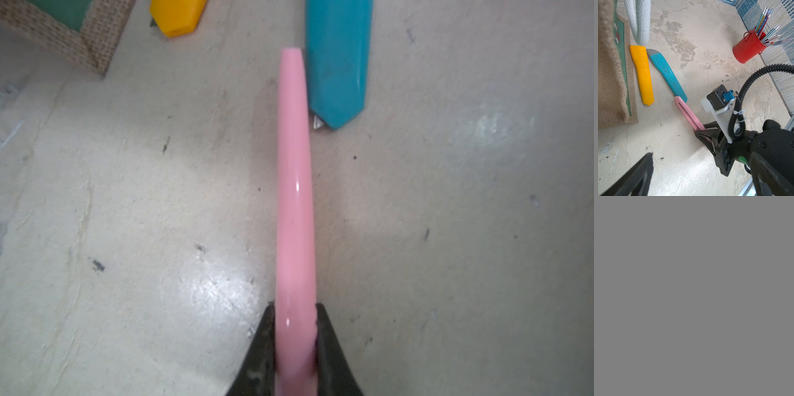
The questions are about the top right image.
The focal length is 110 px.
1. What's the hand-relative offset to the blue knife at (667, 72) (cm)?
9.0 centimeters to the left; 0.8 centimeters up; 21.7 centimeters forward.
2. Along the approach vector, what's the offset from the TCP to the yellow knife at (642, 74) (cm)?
18.8 centimeters.
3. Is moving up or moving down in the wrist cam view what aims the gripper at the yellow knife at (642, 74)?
Up.
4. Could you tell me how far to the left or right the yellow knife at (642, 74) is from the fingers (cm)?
14.0 centimeters to the left.
